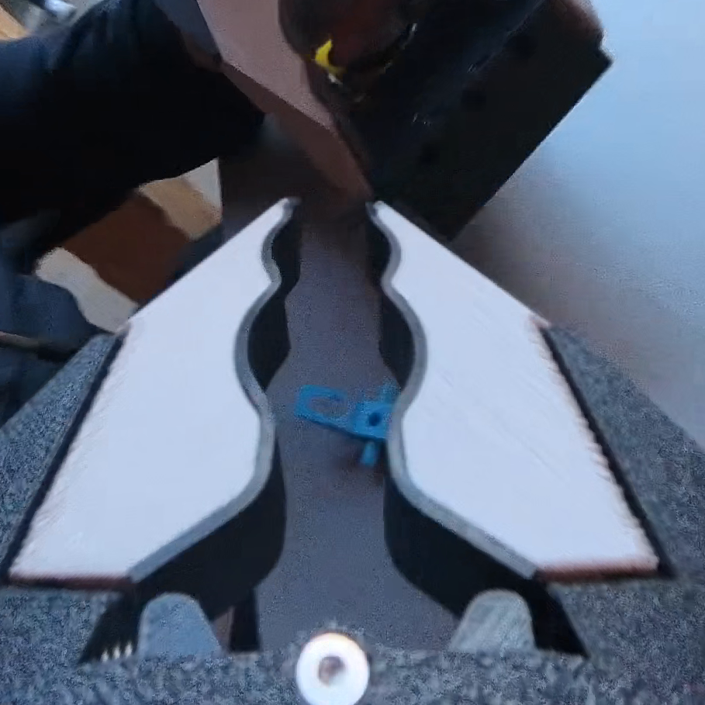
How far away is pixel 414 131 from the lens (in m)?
0.148

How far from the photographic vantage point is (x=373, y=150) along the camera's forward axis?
0.544 ft

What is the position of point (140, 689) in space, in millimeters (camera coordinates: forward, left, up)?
(54, 17, -26)

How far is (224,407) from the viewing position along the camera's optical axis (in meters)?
0.083

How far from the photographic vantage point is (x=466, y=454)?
7.9 cm

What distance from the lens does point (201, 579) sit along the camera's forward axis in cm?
7.0

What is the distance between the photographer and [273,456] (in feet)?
0.257

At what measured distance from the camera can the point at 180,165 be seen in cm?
35.8

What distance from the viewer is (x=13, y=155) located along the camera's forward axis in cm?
36.1

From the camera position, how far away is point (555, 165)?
0.229 m

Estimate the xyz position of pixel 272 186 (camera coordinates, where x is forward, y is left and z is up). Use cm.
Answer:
(31.1, 4.2, 8.8)
